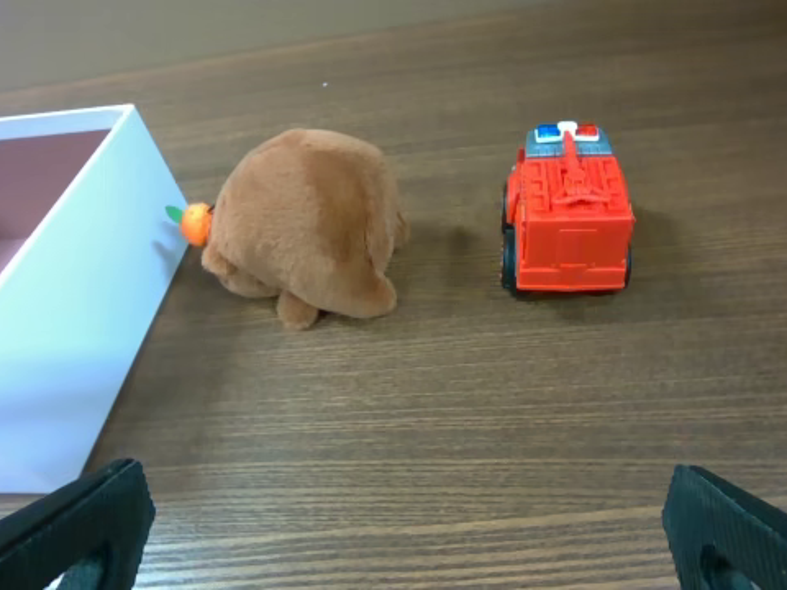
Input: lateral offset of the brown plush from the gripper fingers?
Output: 49 millimetres to the left
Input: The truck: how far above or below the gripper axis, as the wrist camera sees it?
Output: 11 millimetres up
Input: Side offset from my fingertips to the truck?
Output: 70 millimetres to the right
